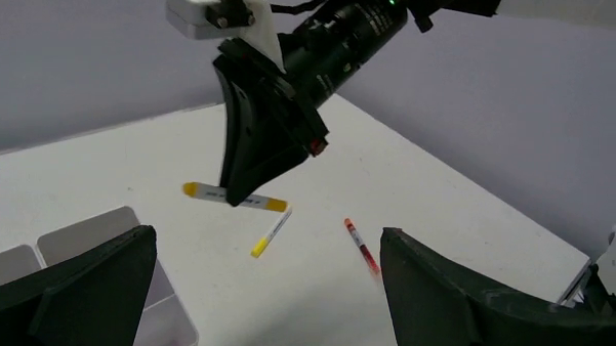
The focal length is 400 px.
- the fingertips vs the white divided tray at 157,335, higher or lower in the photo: higher
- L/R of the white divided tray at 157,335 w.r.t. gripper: left
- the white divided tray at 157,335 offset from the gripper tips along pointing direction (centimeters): 6.7
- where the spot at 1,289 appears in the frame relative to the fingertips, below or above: below
